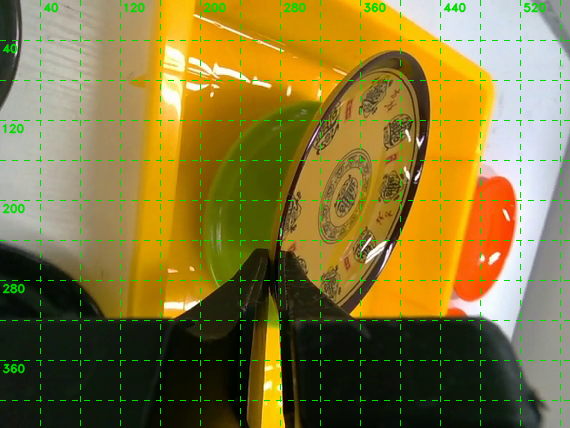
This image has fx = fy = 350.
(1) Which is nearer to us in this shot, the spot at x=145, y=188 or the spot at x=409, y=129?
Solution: the spot at x=145, y=188
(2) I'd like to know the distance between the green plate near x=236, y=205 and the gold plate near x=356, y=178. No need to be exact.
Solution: about 7 centimeters
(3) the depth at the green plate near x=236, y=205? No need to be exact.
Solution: about 19 centimeters
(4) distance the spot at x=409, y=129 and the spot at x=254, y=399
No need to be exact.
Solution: about 18 centimeters
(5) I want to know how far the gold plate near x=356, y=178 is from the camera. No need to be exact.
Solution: about 20 centimeters
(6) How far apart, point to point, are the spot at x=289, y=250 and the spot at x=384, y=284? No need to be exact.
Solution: about 17 centimeters
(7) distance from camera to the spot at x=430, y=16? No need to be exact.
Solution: about 29 centimeters
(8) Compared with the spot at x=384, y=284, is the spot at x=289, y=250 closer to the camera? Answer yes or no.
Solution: yes
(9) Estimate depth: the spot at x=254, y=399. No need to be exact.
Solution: about 8 centimeters
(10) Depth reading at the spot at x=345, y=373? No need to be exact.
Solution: about 3 centimeters
